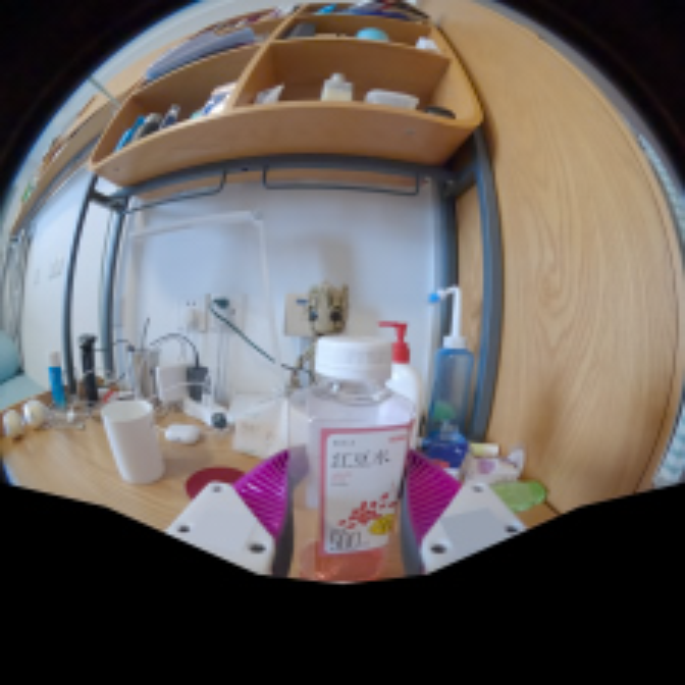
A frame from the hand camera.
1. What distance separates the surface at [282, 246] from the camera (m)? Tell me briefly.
Measured from the camera, the surface at [282, 246] is 0.539 meters away.
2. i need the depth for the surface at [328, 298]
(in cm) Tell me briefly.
The surface at [328, 298] is at a depth of 39.6 centimeters.
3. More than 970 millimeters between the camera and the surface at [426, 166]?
Nope
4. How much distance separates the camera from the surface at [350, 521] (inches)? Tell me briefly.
The camera is separated from the surface at [350, 521] by 4.0 inches.
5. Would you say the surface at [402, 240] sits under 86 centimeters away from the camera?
Yep
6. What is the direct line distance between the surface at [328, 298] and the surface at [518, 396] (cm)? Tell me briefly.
The distance from the surface at [328, 298] to the surface at [518, 396] is 31.4 centimeters.
